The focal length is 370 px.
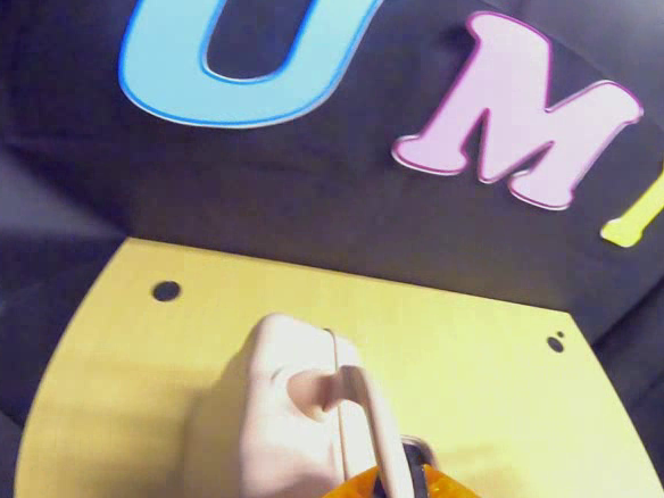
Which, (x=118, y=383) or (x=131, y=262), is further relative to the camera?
(x=131, y=262)

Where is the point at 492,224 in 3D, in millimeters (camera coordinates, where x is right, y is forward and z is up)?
(280, 598, 56)

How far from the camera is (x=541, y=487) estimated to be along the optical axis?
38.6 centimetres

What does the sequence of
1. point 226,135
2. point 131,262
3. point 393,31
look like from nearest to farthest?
1. point 393,31
2. point 226,135
3. point 131,262

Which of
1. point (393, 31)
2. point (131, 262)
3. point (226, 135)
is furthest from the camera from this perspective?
point (131, 262)

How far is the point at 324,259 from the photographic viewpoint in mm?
674

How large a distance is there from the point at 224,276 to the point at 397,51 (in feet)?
1.684

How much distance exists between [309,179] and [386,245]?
0.200 m

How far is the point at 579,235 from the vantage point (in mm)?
602

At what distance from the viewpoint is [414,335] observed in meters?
0.642

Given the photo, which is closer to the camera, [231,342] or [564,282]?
[231,342]

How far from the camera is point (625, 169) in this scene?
48.1 centimetres

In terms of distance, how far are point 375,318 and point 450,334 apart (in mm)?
158

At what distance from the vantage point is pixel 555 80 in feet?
1.285

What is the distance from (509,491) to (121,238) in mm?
873

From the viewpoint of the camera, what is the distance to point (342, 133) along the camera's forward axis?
0.480 m

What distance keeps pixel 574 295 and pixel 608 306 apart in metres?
0.166

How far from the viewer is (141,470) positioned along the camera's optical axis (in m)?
0.325

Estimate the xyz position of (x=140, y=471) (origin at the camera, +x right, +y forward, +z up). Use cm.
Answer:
(-25.7, 32.3, -28.6)

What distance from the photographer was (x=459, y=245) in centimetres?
63.5

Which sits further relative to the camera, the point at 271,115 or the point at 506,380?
the point at 506,380

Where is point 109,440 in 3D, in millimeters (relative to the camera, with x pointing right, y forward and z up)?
(-306, 344, -253)

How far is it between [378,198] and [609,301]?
28.39 inches
